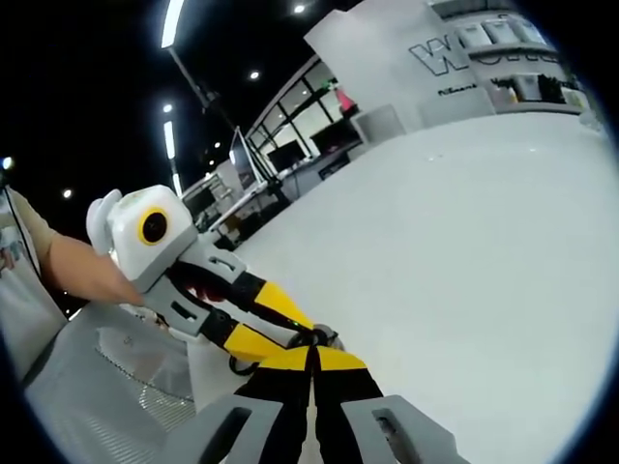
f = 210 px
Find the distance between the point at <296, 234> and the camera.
16.1 in.
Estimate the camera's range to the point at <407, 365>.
3.9 in.
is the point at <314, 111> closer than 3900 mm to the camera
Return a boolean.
True
